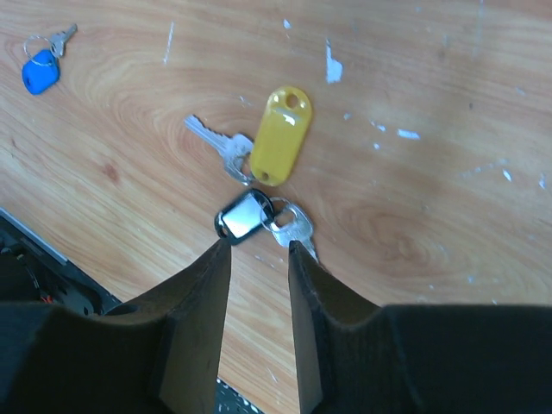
(1) With respect to the gripper's fingertips, which is farther: the black-tagged key at x=242, y=217 or the blue-tagged key at x=40, y=73?
Solution: The blue-tagged key
(2) Which lies at a smaller distance from the gripper's fingertips, the yellow-tagged key at x=288, y=111 or the plain silver key at x=58, y=39?
Solution: The yellow-tagged key
